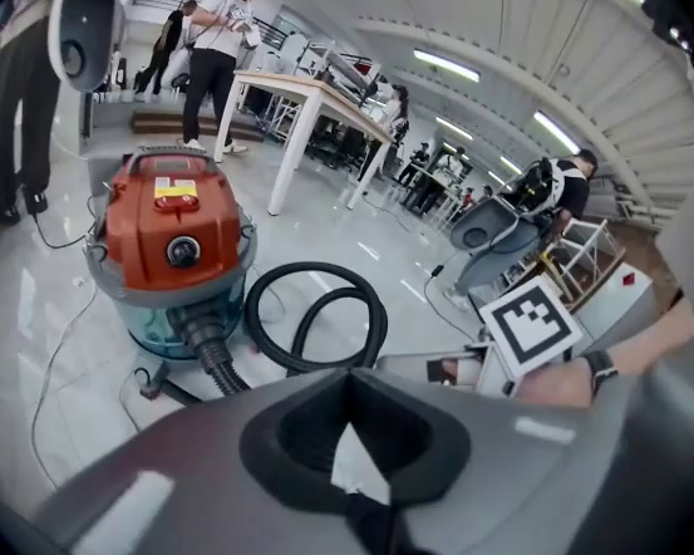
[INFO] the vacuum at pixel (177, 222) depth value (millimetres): 169
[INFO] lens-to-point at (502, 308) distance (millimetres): 134
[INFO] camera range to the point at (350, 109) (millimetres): 804
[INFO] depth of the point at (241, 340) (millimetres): 482
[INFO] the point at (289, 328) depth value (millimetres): 586
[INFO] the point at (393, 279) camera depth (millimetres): 1153
